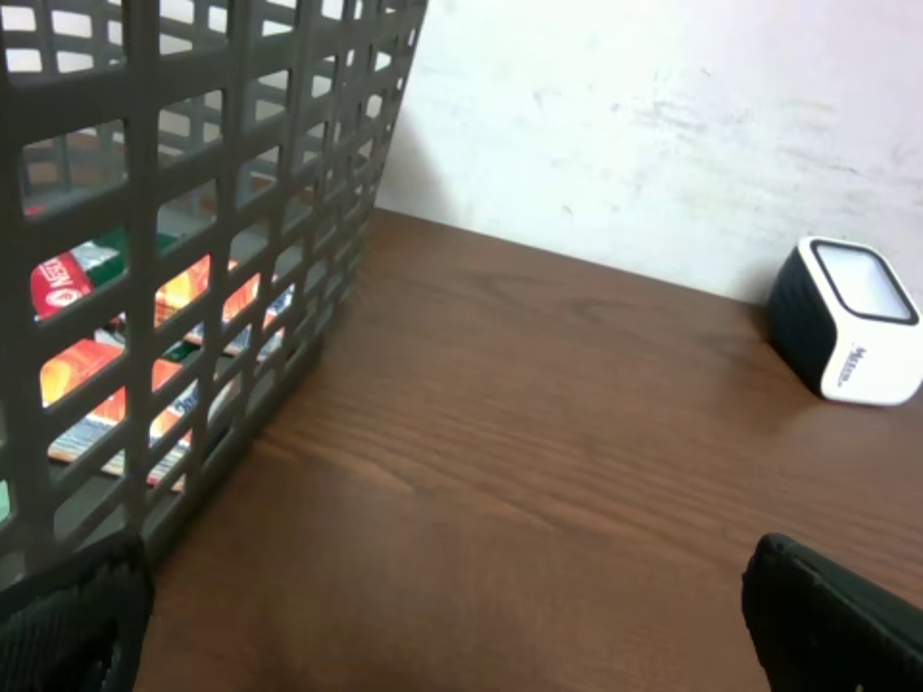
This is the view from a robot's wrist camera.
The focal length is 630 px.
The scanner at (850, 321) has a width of 14 cm.
